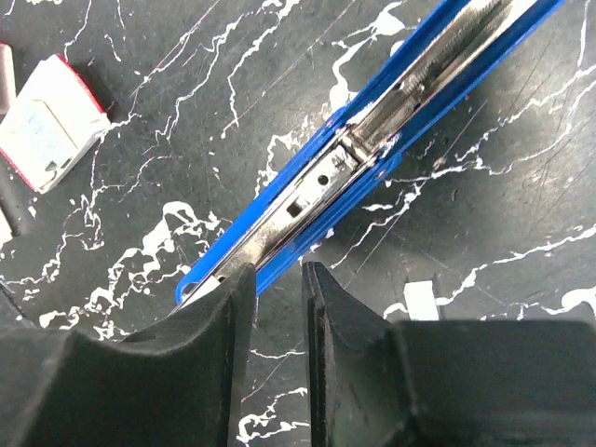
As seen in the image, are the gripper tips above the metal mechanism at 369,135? no
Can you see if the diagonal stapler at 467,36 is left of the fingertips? no
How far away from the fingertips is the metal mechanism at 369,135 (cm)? about 6.3 cm
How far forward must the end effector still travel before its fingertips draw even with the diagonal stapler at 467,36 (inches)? about 0.9 in
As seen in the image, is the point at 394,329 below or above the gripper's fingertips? below
